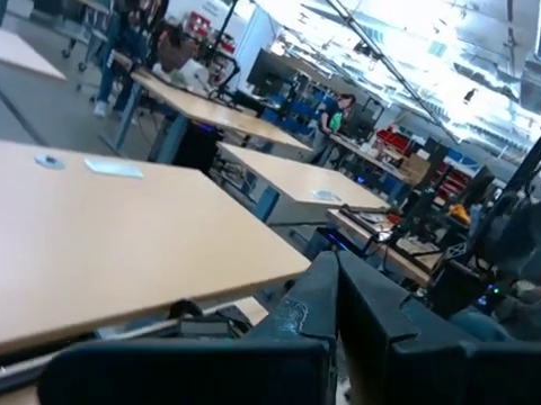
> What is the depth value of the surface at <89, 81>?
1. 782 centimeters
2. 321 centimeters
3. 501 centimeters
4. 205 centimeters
3
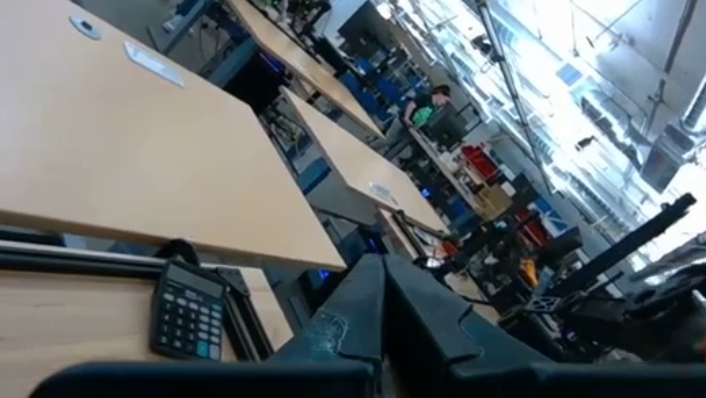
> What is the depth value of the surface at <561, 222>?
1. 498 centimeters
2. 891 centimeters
1
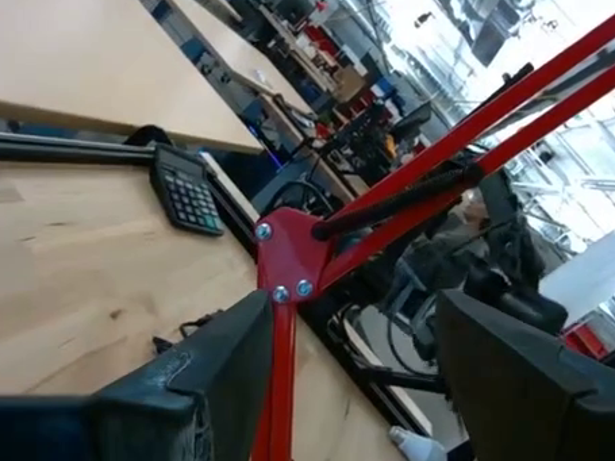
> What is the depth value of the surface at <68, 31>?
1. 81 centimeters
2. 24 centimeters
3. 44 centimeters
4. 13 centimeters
1
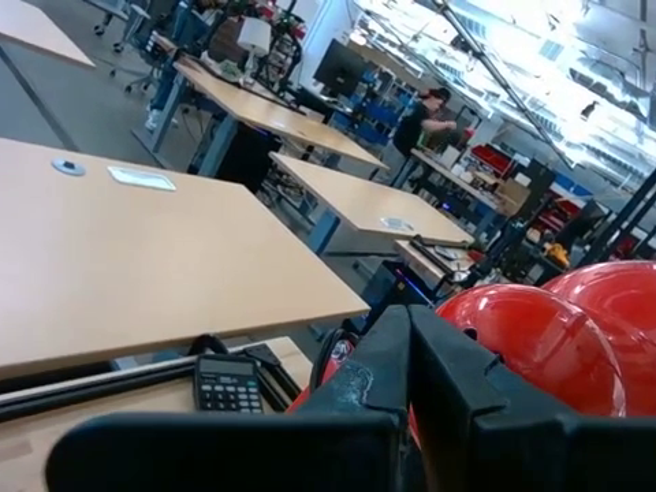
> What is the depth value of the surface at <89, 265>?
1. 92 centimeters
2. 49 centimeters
1
